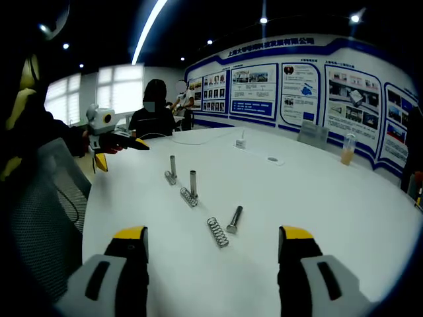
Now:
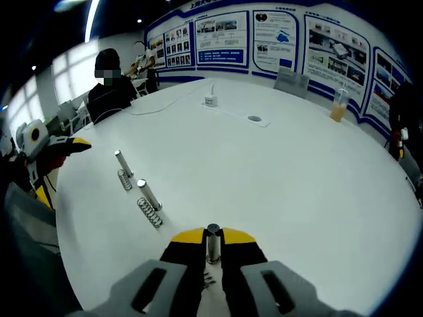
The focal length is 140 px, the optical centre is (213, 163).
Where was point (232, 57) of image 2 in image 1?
[262, 109]
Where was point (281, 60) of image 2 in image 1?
[304, 113]
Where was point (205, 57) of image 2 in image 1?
[238, 106]
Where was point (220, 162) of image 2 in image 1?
[243, 180]
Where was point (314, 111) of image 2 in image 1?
[326, 157]
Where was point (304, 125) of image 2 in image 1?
[313, 166]
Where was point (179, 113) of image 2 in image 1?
[214, 148]
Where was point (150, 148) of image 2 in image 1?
[191, 165]
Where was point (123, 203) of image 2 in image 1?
[166, 190]
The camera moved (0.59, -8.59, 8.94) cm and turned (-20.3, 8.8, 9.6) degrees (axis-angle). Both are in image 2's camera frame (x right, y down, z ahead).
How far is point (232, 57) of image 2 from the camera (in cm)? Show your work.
Same point in image 1: (262, 109)
Lens distortion: too large to triangulate
Depth by eye ≈ 177.6 cm
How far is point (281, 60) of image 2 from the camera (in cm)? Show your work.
Same point in image 1: (304, 113)
Lens distortion: too large to triangulate
Depth by eye ≈ 135.2 cm
